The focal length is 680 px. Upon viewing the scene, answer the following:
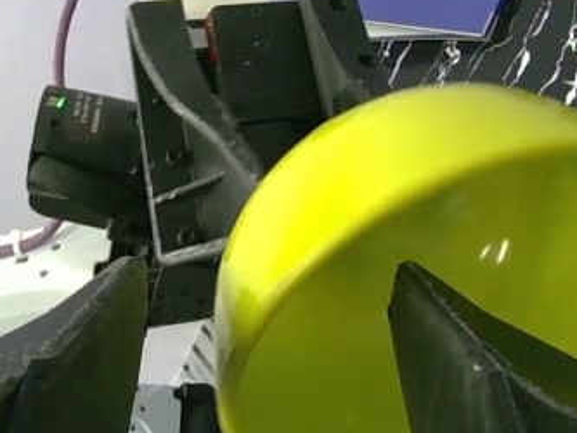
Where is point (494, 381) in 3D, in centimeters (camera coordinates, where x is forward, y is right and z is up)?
(8.1, 2.4, -1.9)

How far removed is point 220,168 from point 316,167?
3.61 inches

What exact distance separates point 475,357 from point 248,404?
75mm

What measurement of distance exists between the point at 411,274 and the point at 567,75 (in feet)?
1.656

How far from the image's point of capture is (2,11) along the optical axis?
75.7 centimetres

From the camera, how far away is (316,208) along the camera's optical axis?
0.121 meters

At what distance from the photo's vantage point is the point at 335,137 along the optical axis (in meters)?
0.129

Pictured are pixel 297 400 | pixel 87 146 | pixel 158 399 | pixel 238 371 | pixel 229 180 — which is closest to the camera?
pixel 238 371

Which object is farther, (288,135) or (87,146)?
(87,146)

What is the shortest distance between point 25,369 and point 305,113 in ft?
0.666

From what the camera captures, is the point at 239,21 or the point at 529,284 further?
the point at 239,21

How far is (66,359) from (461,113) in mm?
77

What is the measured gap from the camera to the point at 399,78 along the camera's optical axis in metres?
0.781

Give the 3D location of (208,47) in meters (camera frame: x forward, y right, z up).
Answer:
(0.273, -0.033, 0.069)

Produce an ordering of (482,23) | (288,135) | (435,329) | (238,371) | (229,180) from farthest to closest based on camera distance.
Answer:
1. (482,23)
2. (288,135)
3. (229,180)
4. (238,371)
5. (435,329)

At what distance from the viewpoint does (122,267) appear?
0.440 feet

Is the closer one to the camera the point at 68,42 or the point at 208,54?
the point at 208,54

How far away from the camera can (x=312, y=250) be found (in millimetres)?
118

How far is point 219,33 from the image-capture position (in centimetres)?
26.8

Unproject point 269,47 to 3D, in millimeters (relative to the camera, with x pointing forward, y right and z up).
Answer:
(274, -8, 69)

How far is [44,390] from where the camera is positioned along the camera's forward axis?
0.272 ft

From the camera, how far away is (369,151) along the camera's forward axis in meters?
0.120

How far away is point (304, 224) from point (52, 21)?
0.754 meters
